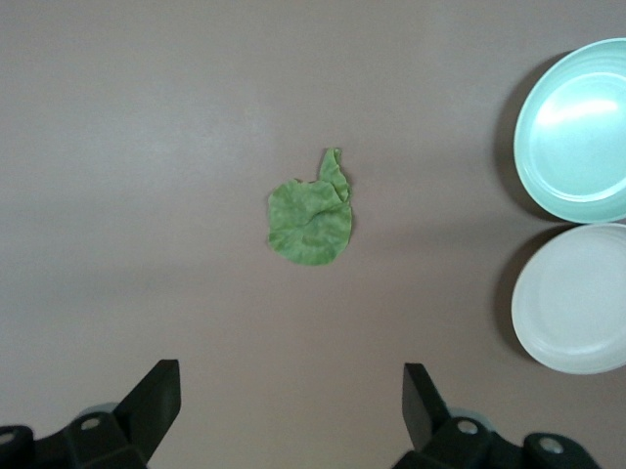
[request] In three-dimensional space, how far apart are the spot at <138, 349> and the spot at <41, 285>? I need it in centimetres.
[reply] 15.4 centimetres
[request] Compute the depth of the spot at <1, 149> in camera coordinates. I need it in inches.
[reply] 18.4 inches
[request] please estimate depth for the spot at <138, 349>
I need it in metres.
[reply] 0.525 metres
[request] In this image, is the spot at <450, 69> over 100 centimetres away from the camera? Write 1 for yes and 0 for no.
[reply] 0
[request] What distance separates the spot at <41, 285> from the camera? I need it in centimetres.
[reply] 50.8 centimetres
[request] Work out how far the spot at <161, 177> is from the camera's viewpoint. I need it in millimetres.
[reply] 470 millimetres
